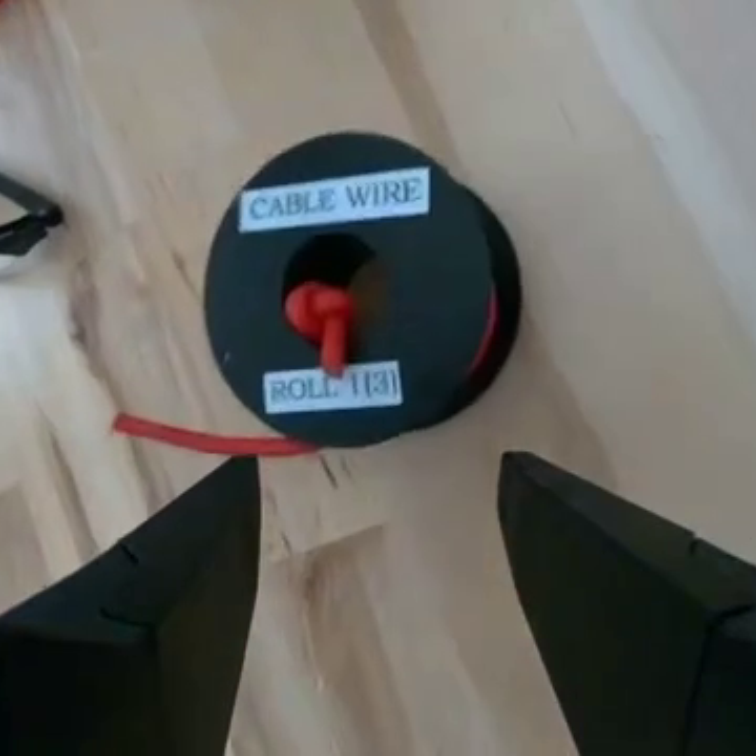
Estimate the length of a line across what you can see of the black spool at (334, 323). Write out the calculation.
Actual size ≈ 6.3 cm
Edges: (259, 414), (453, 182)
Apparent size = √((453 − 259)² + (414 − 182)²) = 302 px
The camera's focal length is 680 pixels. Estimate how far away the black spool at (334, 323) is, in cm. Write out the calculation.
Distance = focal length × actual size ÷ apparent size = 680 × 6.3 ÷ 302 = 14.2 cm
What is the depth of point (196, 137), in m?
0.200
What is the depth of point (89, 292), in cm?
22.2
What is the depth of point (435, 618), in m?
0.169
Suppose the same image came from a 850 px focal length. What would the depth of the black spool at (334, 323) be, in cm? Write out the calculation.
Distance = focal length × actual size ÷ apparent size = 850 × 6.3 ÷ 302 = 17.7 cm
